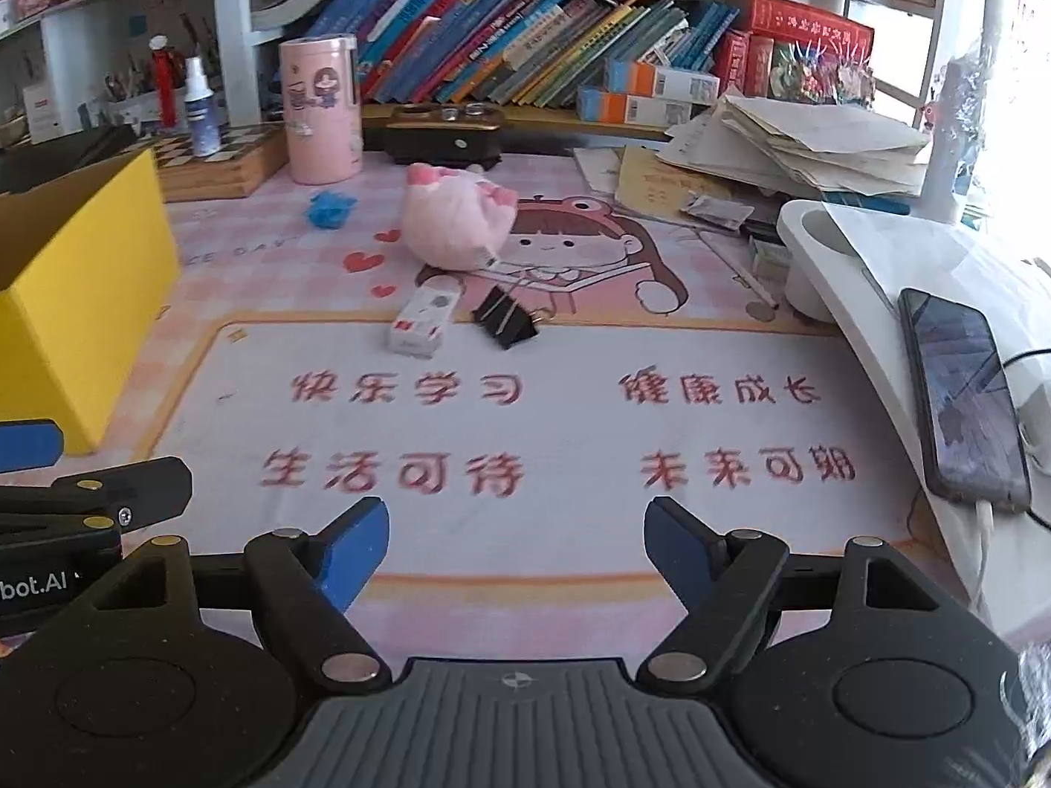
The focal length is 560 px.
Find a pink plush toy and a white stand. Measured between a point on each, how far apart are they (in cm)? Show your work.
Pink plush toy: pixel (459, 224), depth ≈ 37.8 cm
White stand: pixel (870, 341), depth ≈ 29.0 cm
Offset in the image plane ≈ 27.0 cm
Depth offset = 37.8 − 29.0 = 8.8 cm
Distance = √(offset in the image plane² + depth offset²) = √(27.0² + 8.8²) = 28.4 cm
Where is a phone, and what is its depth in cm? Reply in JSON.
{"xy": [968, 394], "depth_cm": 24.1}
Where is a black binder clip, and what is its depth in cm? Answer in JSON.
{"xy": [505, 320], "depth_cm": 35.4}
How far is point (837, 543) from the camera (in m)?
0.244
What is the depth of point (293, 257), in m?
0.436
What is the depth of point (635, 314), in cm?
38.9
